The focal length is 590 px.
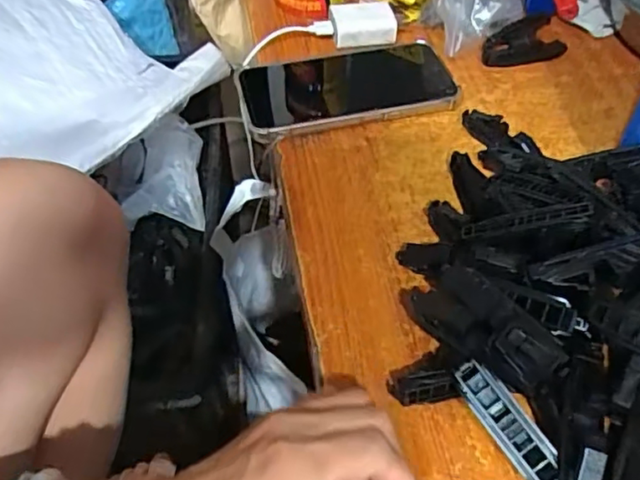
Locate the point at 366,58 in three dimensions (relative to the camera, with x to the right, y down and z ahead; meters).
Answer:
(0.051, -0.190, 0.608)

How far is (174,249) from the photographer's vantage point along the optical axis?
802 mm

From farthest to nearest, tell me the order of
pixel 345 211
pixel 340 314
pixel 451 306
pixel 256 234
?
pixel 256 234
pixel 345 211
pixel 340 314
pixel 451 306

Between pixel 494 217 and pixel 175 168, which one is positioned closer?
pixel 494 217

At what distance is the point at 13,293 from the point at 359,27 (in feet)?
1.085

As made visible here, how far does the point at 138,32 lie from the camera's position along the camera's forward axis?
0.970 metres

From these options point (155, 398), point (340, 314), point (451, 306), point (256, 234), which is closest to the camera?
point (451, 306)

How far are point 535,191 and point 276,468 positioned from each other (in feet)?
0.757

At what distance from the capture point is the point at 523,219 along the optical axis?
0.330 metres

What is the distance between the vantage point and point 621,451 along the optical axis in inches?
9.95

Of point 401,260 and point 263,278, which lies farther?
point 263,278

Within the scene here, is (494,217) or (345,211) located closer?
(494,217)

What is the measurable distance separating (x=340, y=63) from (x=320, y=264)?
1.006 feet

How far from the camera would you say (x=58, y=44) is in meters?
0.831

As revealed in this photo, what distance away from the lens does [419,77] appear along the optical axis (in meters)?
0.617

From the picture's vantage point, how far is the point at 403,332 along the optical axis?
334 mm

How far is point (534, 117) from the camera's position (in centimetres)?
44.8

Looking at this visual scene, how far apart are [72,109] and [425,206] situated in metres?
0.584

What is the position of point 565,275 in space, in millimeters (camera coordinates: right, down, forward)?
(131, 19, 303)

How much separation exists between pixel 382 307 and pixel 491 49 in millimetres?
278

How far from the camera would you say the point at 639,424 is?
0.847 ft

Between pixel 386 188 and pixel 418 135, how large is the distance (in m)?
0.060

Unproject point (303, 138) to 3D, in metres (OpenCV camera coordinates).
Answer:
(-0.011, -0.075, 0.431)
